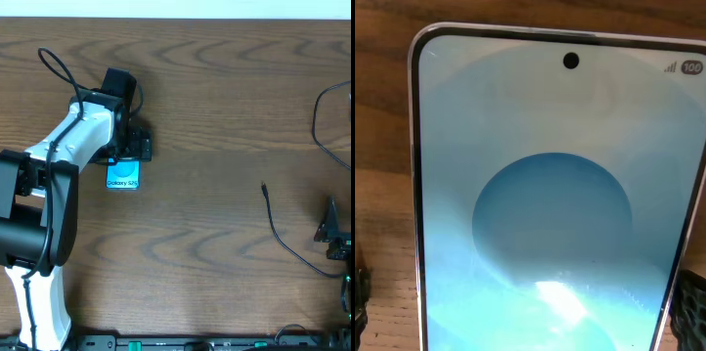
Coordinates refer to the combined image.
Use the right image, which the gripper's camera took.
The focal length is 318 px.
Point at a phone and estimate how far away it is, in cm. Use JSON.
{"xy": [567, 196], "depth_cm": 8.1}
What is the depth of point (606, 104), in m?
0.075
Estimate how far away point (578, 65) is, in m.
0.072
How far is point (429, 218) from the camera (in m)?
0.083
